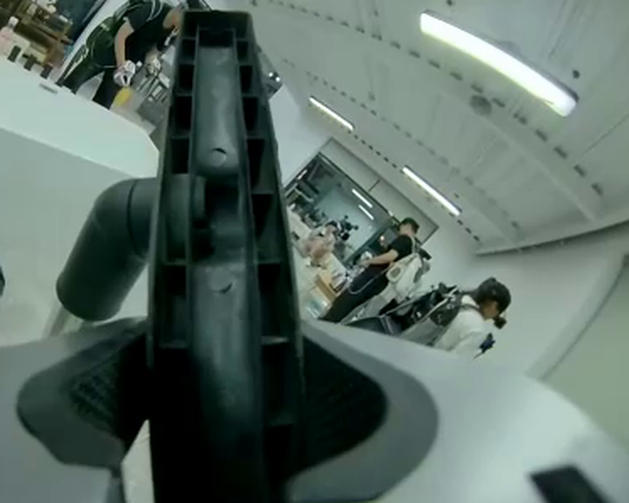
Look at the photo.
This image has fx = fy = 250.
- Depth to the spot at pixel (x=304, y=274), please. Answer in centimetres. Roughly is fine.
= 445
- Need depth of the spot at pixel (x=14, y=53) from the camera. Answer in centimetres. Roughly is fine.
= 39
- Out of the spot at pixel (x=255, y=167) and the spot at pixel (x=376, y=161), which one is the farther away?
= spot at pixel (x=376, y=161)
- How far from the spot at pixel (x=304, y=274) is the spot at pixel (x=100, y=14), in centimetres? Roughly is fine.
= 508
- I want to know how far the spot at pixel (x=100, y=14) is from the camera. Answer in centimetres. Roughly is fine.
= 157
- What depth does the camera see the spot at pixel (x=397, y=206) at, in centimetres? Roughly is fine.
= 504
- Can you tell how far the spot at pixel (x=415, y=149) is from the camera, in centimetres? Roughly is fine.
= 433
